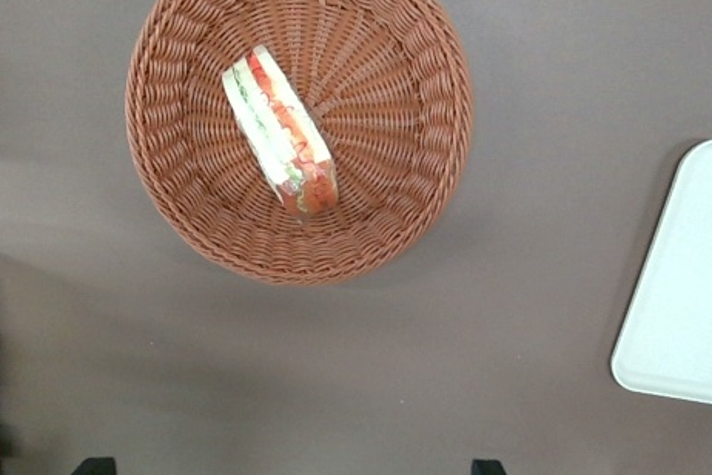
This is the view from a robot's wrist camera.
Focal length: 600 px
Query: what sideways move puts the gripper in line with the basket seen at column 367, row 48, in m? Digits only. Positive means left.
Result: -0.036
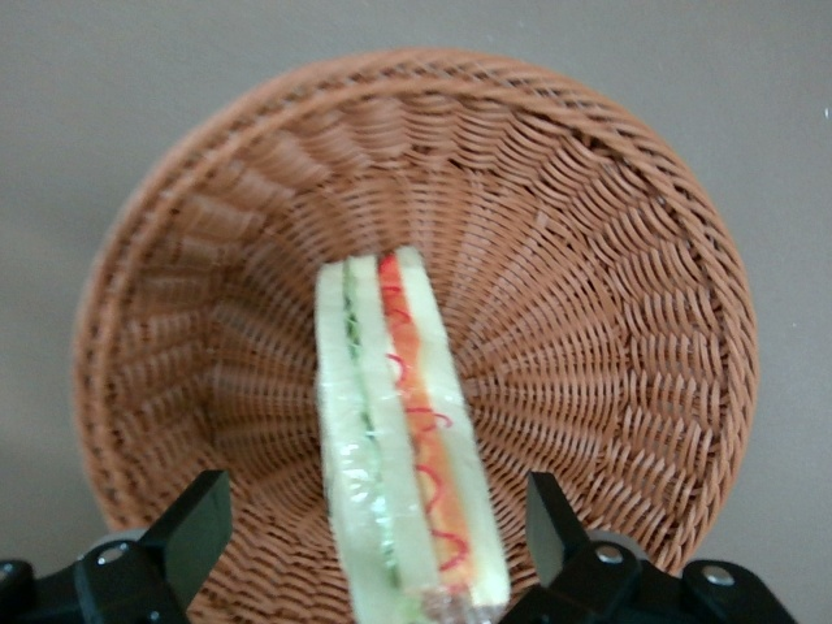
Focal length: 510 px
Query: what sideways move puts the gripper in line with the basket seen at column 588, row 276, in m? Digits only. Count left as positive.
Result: -0.097
